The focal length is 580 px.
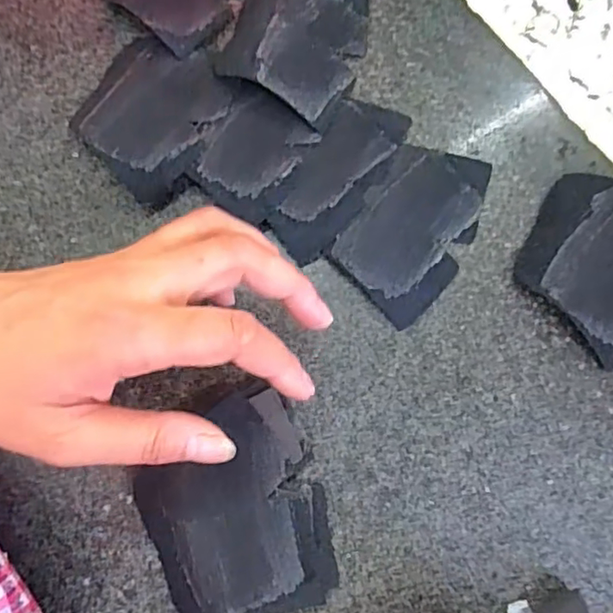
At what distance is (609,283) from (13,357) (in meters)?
0.27

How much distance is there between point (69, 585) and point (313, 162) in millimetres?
242

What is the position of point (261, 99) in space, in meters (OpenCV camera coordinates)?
(-0.024, -0.112, 0.319)

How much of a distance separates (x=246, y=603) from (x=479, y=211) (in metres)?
0.23

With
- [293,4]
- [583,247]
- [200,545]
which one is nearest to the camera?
[200,545]

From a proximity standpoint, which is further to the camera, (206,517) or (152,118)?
(152,118)

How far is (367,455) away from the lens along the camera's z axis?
0.28m

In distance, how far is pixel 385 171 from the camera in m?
0.31

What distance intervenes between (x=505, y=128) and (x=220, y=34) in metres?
0.17

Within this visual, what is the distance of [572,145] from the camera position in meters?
0.32

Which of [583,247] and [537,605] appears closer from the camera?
[537,605]

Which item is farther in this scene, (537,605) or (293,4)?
(293,4)

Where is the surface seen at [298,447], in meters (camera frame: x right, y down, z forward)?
(-0.004, 0.069, 0.281)

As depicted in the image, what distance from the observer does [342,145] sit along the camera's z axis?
316 mm

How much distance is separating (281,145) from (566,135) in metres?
0.16

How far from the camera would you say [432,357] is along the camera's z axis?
0.30 metres

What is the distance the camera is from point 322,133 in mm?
317

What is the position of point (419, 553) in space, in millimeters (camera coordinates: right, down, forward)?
(55, 119, 272)

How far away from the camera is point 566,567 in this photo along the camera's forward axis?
0.27 metres

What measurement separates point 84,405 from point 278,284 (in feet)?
0.28

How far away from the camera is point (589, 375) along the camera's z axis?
0.29 meters

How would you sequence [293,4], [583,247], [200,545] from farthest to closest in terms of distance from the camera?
[293,4] → [583,247] → [200,545]

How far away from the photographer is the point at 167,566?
10.34 inches
